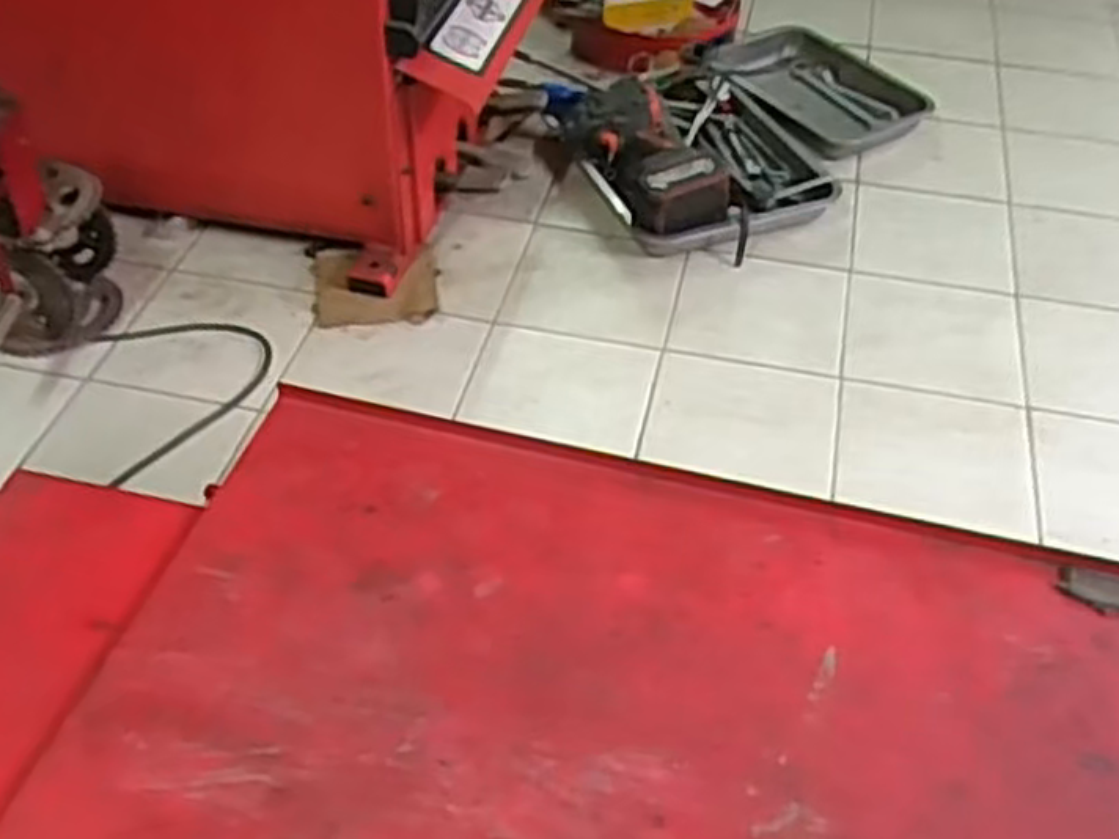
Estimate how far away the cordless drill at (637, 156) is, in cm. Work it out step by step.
Edge pixels: (588, 92), (706, 226)
Physical span ≈ 22.9 cm
Span in the image = √((706 − 588)² + (226 − 92)²) = 179 px
Focal length ≈ 1120 px
Depth = focal length × physical span / span in the image = 1120 × 22.9 / 179 = 143.3 cm
